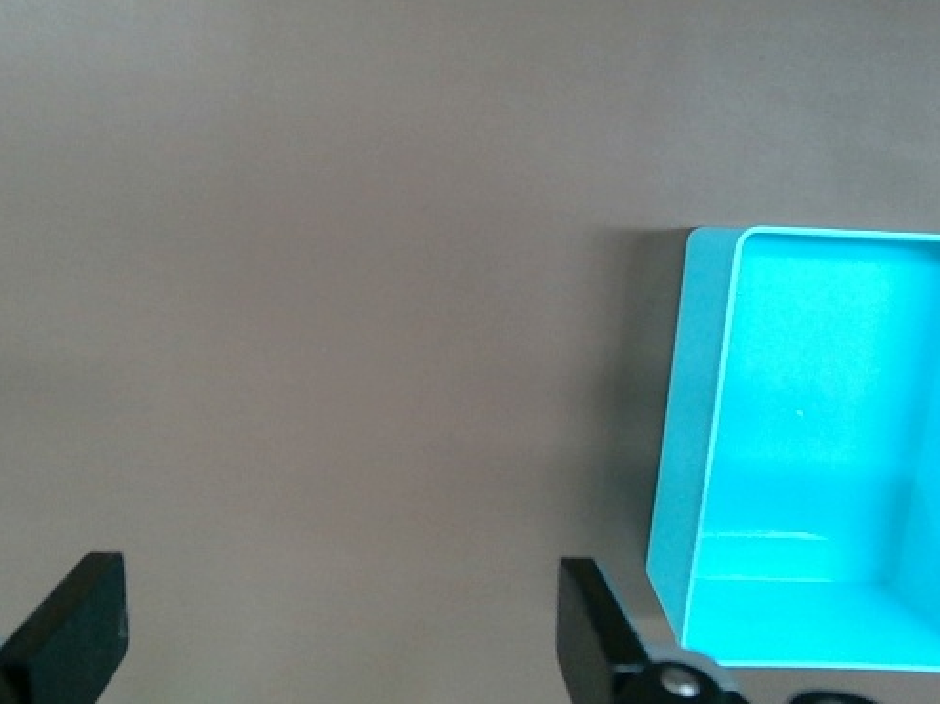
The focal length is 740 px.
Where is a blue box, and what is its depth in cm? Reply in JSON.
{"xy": [826, 523], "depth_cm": 62.5}
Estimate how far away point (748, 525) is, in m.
0.623
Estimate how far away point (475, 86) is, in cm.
54.4
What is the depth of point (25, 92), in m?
0.537
